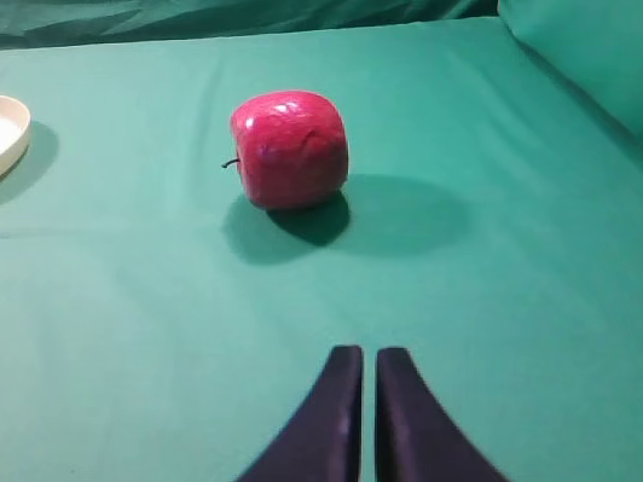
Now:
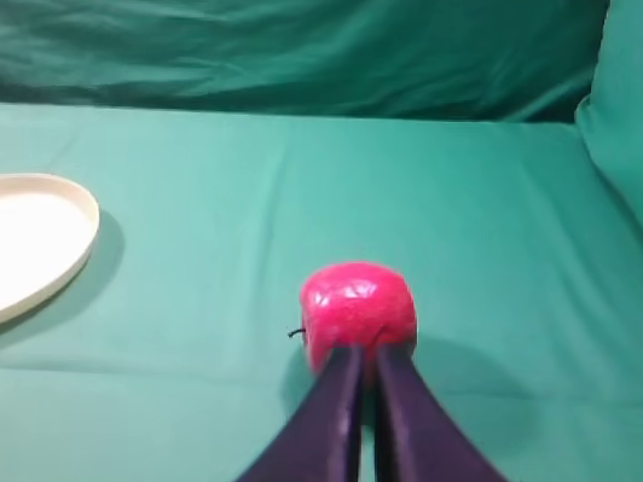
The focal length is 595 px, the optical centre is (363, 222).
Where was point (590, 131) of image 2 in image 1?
[511, 12]
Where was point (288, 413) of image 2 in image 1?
[231, 242]
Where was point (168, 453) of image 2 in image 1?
[111, 284]
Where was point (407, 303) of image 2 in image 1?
[335, 115]
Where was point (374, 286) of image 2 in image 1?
[300, 101]
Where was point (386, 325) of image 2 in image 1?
[314, 130]
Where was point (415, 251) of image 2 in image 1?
[349, 118]
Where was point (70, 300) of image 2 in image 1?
[5, 187]
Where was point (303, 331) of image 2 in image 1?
[238, 160]
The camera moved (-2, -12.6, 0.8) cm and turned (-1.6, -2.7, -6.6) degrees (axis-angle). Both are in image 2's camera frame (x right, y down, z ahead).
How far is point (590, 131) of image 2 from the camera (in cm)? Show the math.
In image 1: (511, 12)
Lens distortion: small
With the camera's turn undone = (511, 12) rotated by (1.6, 2.7, 6.6) degrees = (568, 11)
Parallax in y = 11 - 131 = -120 px
Pixels from centre = 11 - 222 = -211 px
Depth = (focal length * move down - pixels from centre * move ahead) / parallax = (595 * (-12.6) - (-211) * 0.8) / (-120) = (-7497 - (-168.8)) / (-120) = -7328.2 / (-120) = 61.1 cm
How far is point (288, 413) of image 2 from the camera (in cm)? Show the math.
In image 1: (231, 242)
Lens distortion: small
With the camera's turn undone = (231, 242) rotated by (1.6, 2.7, 6.6) degrees = (260, 212)
Parallax in y = 212 - 413 = -201 px
Pixels from centre = 212 - 222 = -10 px
Depth = (focal length * move down - pixels from centre * move ahead) / parallax = (595 * (-12.6) - (-10) * 0.8) / (-201) = (-7497 - (-8)) / (-201) = -7489 / (-201) = 37.3 cm
